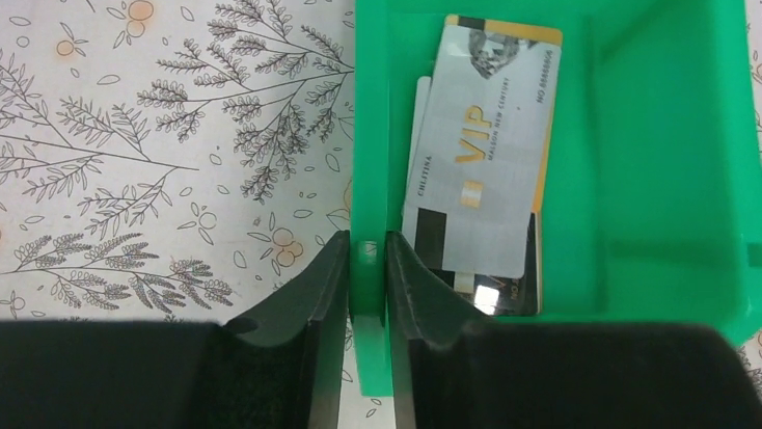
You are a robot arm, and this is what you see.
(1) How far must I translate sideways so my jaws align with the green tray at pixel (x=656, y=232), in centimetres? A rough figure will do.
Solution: right by 11
